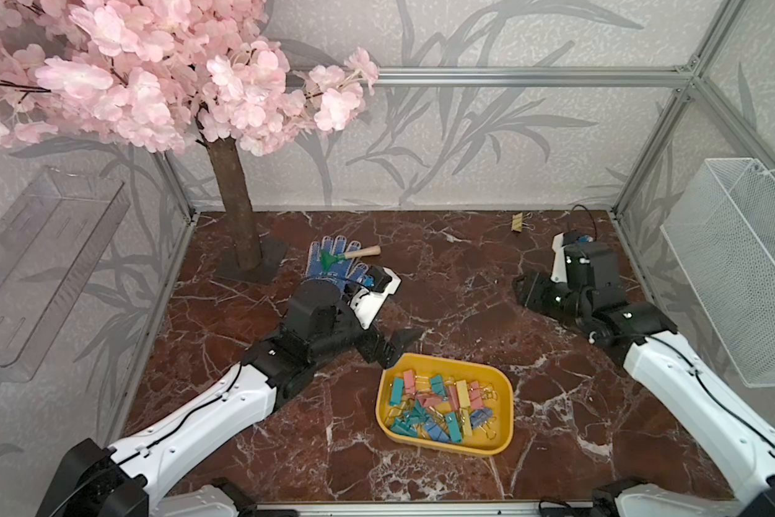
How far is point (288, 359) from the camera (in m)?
0.607
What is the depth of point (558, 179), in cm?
121.6
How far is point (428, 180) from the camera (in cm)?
120.9
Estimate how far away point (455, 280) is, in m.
1.090
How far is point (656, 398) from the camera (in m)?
0.532
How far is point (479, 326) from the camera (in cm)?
100.9
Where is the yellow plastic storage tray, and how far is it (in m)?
(457, 403), 0.873 m
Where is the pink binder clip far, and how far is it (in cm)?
(476, 387), 88.4 cm
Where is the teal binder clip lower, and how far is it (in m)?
(397, 390), 0.889 m
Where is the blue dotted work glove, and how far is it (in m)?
(348, 266), 1.111 m
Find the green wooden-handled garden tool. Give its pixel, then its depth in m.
(328, 259), 1.120 m
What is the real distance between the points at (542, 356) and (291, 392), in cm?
59.0
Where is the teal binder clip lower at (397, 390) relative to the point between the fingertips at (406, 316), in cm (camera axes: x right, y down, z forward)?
-1.2, 16.1, 11.7
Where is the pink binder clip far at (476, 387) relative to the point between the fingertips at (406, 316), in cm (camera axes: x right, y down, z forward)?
14.0, 15.4, 11.2
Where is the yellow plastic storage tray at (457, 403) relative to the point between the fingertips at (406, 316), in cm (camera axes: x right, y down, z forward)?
10.2, 18.1, 10.1
